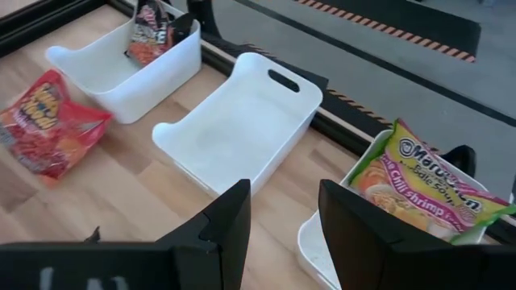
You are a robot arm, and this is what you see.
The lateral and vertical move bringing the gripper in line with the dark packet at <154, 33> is 18 centimetres left and 8 centimetres up.
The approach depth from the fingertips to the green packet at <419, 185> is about 16 centimetres.
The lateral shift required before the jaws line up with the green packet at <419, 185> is 16 centimetres right.
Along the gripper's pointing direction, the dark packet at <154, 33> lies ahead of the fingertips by 34 centimetres.
